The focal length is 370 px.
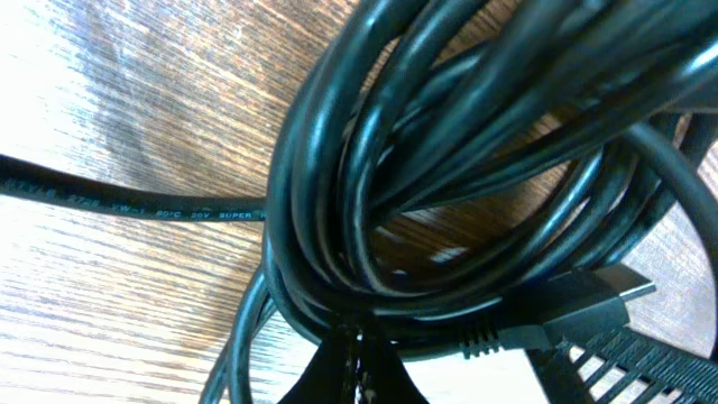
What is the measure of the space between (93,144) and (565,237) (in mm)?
121

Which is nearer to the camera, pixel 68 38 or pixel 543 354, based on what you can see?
pixel 68 38

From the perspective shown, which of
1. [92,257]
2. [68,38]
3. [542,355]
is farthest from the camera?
[542,355]

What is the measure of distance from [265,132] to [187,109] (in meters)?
0.016

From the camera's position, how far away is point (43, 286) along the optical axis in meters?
0.085

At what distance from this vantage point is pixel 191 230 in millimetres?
89

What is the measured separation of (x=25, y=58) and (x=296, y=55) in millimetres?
49

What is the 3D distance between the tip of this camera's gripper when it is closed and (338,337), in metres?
0.019

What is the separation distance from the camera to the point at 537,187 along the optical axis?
10.8 cm

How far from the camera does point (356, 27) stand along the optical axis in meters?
0.062

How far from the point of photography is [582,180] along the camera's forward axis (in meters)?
0.099

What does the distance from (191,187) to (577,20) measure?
85 millimetres

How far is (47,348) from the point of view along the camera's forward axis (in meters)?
0.093

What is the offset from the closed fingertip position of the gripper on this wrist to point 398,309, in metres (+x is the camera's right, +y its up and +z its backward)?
(0.012, 0.004, -0.006)

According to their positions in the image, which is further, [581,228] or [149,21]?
[581,228]

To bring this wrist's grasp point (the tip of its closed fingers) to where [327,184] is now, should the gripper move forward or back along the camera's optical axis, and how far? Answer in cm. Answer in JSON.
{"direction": "back", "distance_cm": 2.2}

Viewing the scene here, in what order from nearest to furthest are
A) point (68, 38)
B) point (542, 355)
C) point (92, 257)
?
point (68, 38), point (92, 257), point (542, 355)

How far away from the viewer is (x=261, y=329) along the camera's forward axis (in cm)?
10.9

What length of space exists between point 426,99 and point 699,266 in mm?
166

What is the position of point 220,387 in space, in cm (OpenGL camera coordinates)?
(-4.3, -5.7, -11.1)

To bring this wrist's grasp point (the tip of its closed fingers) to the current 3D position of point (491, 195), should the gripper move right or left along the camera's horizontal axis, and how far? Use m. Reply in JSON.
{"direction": "right", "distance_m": 0.039}

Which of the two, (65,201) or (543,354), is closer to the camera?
(65,201)

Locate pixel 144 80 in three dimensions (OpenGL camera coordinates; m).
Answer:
(-0.043, 0.024, -0.071)

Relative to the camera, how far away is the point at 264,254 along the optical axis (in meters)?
0.088

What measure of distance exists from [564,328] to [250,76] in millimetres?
101

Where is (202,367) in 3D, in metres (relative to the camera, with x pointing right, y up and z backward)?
(-0.048, -0.050, -0.110)

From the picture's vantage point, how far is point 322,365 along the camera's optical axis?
66mm
